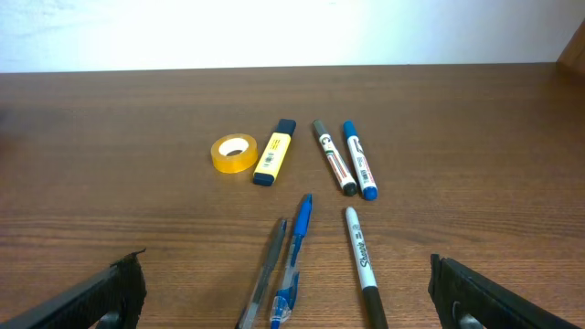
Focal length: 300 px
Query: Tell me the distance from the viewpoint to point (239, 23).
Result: 54.8 centimeters, roughly.
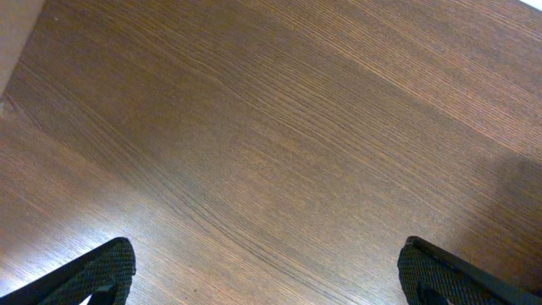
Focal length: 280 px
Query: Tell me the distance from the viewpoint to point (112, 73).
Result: 36.6 centimeters, roughly.
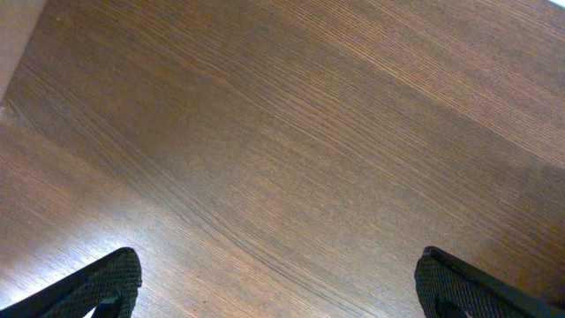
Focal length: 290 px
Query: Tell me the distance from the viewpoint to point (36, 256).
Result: 38.4 centimeters, roughly.
